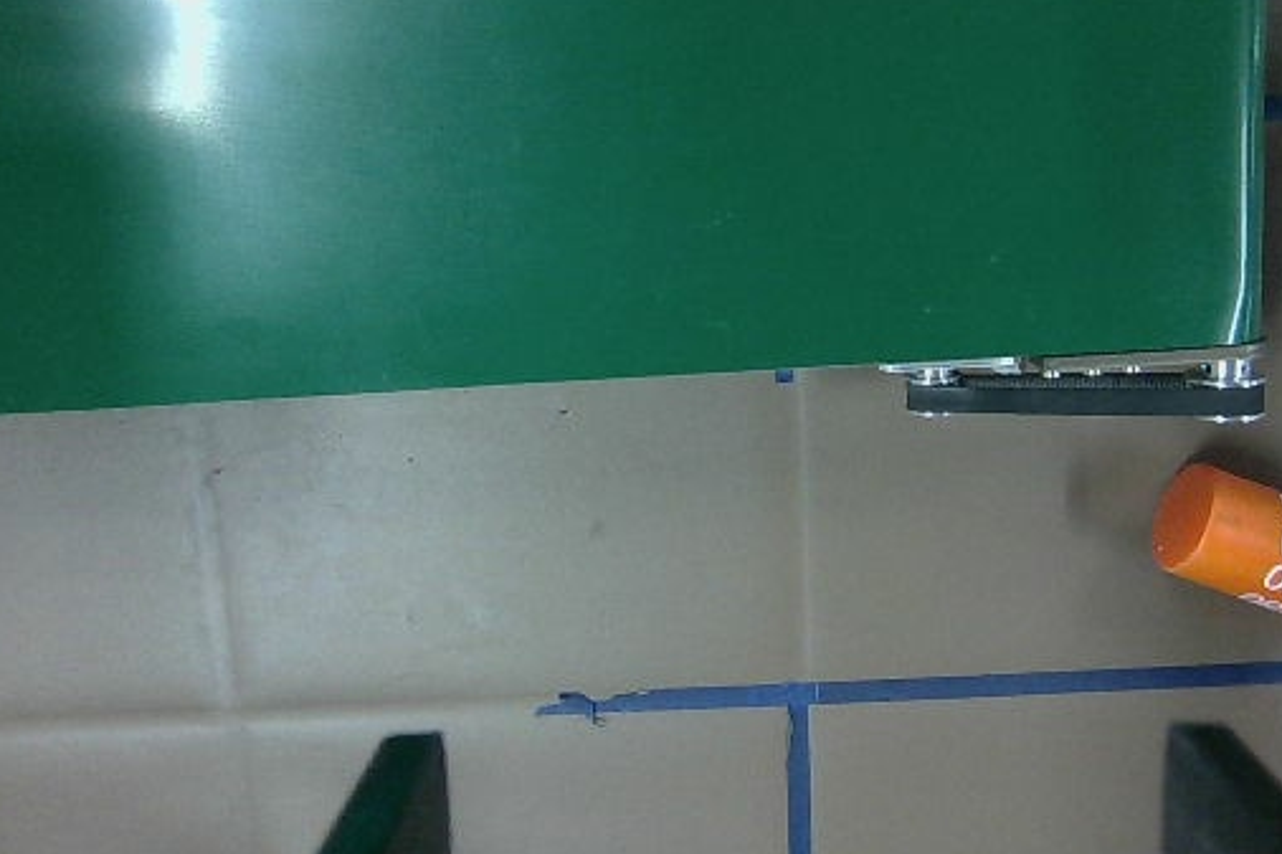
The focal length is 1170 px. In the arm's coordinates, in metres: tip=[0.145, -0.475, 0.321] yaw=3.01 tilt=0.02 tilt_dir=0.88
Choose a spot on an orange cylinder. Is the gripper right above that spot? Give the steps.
Orange cylinder: at (1255, 543)
Going straight down, the gripper lands at: (753, 384)
Gap right in the picture ≈ 0.195 m
Gap up in the picture ≈ -0.060 m
Picture right, in the arm's axes = (cos(yaw), sin(yaw)) = (cos(3.01), sin(3.01)) = (-0.991, 0.131)
Picture up, in the arm's axes = (-sin(yaw), cos(yaw)) = (-0.131, -0.991)
Move = gap right * picture right + gap up * picture up = 0.195 * (-0.991, 0.131) + (-0.060) * (-0.131, -0.991) = (-0.185, 0.085) m
Target = tip + move = (0.145, -0.475) + (-0.185, 0.085) = (-0.040, -0.390) m
Length of the move = sqrt((-0.185)^2 + 0.085^2) = 0.204 m
Lined up (within 0.02 m)? 0.204 >= 0.02, so no
